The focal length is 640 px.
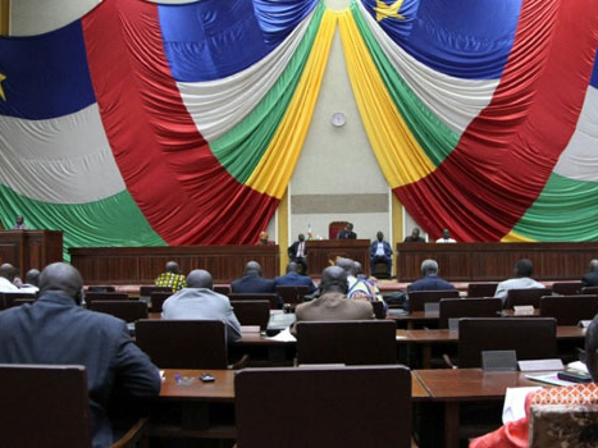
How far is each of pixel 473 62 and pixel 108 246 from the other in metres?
7.70

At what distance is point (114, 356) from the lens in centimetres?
208

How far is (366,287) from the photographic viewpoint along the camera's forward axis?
15.8 feet

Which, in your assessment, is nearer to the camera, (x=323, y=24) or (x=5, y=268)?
(x=5, y=268)

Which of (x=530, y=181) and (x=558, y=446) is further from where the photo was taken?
(x=530, y=181)

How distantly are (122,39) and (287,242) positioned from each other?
498 cm

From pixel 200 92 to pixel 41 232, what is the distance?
12.6ft

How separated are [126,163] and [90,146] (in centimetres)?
84

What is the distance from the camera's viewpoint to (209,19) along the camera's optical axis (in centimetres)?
1223

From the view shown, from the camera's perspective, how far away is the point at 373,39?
12.2 meters

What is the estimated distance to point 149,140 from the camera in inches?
487

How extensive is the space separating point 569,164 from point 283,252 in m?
5.77

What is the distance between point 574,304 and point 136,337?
297 centimetres

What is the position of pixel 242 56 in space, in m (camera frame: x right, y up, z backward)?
(-1.05, 3.14, -12.19)

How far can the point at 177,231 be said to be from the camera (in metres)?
12.3

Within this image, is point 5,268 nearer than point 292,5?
Yes

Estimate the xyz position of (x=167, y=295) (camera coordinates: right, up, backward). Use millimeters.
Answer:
(-1144, -618, -5689)

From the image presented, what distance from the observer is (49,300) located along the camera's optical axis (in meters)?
2.14

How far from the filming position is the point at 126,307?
4494 millimetres

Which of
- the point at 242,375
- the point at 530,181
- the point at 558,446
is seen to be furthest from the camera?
the point at 530,181

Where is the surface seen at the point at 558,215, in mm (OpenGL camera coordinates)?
(4932, 158, -11964)

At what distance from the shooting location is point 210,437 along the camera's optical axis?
266 centimetres

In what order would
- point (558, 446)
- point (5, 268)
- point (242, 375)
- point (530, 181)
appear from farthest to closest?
point (530, 181) > point (5, 268) > point (242, 375) > point (558, 446)
